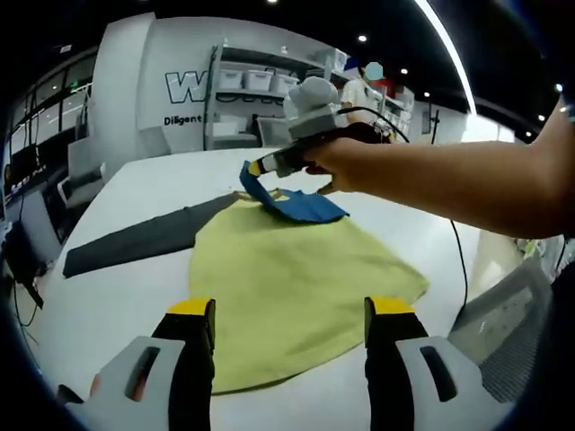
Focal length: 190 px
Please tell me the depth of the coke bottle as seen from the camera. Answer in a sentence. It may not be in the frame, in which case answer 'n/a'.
n/a
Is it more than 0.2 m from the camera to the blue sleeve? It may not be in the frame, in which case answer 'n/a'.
Yep.
